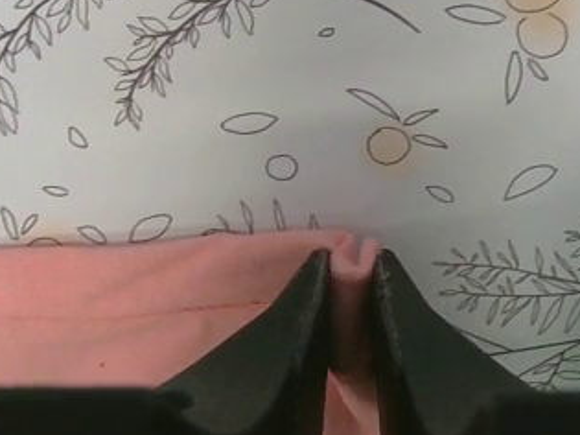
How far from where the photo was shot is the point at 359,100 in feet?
0.469

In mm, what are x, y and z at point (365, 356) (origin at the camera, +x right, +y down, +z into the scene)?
(16, 28, 148)

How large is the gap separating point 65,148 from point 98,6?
3.0cm

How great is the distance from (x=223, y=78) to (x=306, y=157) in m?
0.023

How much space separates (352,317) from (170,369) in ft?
0.147

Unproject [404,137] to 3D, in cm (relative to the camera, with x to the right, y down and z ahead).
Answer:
(2.3, -1.6, 14.4)

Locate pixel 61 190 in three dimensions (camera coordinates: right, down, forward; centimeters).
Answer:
(-4.8, -0.6, 15.8)

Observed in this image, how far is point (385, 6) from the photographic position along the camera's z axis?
13.7 centimetres

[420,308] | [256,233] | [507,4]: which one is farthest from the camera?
[256,233]

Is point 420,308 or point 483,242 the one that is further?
point 483,242

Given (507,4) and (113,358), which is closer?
(507,4)

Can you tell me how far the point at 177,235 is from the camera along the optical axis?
0.157 meters

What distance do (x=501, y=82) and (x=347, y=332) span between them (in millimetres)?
58

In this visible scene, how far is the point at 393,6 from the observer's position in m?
0.137

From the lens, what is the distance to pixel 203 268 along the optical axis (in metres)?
0.155

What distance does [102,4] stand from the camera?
14.5cm

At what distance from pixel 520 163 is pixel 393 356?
65 millimetres

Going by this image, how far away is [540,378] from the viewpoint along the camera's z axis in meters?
0.154

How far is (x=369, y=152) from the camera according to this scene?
14.6cm

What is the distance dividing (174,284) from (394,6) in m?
0.074

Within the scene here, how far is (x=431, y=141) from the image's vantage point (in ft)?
0.469

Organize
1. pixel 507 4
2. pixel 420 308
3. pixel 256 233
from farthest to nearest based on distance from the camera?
pixel 256 233, pixel 507 4, pixel 420 308
